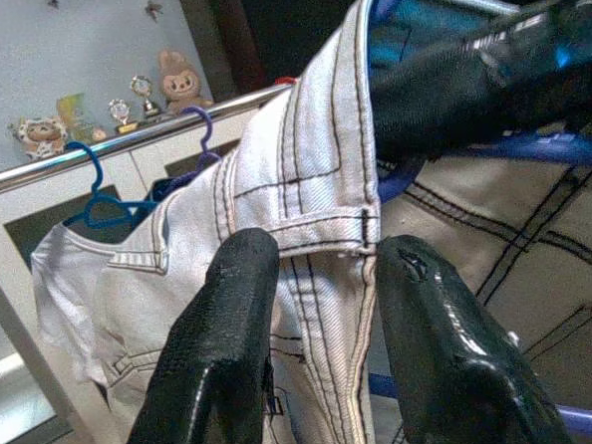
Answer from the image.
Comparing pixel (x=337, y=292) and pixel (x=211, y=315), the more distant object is pixel (x=337, y=292).
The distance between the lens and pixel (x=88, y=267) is 526 millimeters.
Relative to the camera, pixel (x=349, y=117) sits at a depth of 109 millimeters.
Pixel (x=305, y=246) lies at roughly 115 millimeters from the camera.
